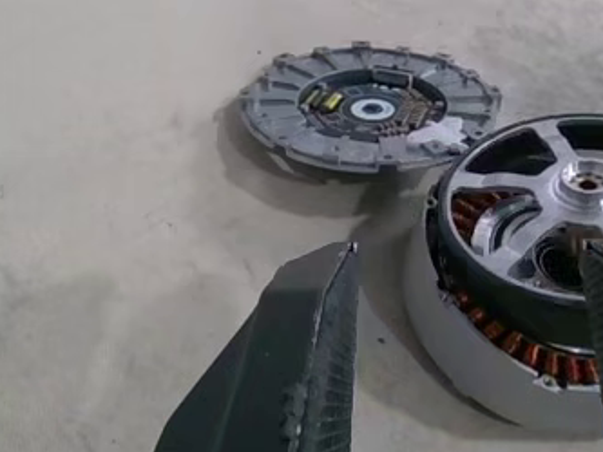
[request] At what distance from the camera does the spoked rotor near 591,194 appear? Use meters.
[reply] 0.185
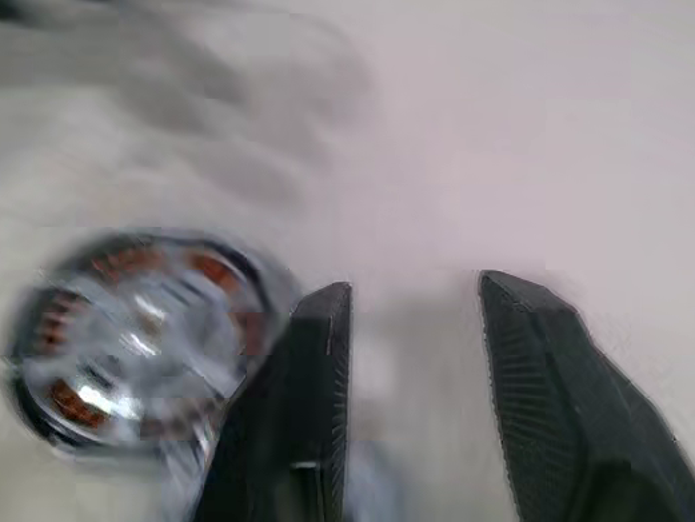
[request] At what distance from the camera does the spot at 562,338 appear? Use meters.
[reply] 0.071
